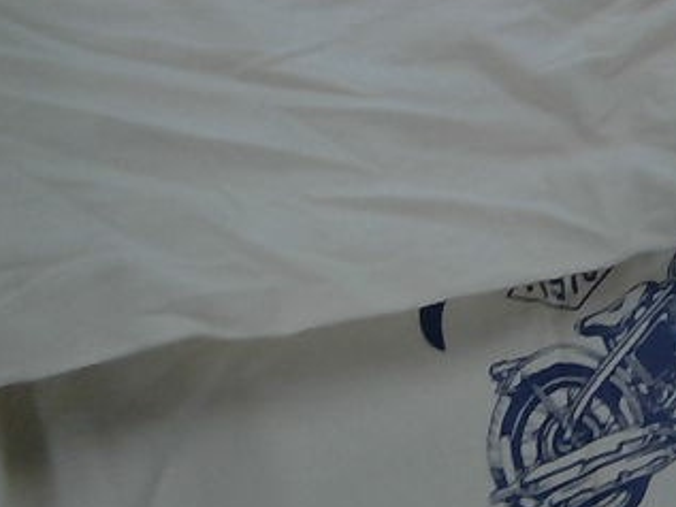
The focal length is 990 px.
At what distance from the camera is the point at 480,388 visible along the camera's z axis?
287 mm

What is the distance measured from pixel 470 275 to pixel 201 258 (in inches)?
2.88

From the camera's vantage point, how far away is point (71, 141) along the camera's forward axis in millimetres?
292

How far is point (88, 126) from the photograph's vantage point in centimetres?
29.4

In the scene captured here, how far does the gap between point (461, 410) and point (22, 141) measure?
14.5 cm

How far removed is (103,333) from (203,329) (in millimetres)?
24

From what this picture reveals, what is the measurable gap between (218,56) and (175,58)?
0.012 m

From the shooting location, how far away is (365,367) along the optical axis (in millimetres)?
287

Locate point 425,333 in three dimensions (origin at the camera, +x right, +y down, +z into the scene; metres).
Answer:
(0.026, 0.023, 0.291)

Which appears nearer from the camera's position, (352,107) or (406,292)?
(406,292)

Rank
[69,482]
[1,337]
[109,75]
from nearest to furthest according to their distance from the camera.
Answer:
[1,337] < [69,482] < [109,75]

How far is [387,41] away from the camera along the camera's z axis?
1.012 feet

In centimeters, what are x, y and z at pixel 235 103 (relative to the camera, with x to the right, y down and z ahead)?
(-3.0, -4.5, 29.9)

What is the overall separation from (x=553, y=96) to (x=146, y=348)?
14.7 cm

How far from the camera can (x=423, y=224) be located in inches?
11.45

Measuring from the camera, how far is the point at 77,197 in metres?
0.286

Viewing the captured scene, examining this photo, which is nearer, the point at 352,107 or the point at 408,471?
the point at 408,471

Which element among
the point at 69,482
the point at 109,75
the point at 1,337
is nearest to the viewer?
the point at 1,337

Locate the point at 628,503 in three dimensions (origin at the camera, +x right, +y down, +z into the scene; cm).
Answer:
(8.3, 7.2, 28.0)

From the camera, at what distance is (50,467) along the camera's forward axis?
27.4cm

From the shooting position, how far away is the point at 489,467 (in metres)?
0.281

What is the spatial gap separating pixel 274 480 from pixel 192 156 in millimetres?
95

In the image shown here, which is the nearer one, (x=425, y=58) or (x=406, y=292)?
(x=406, y=292)
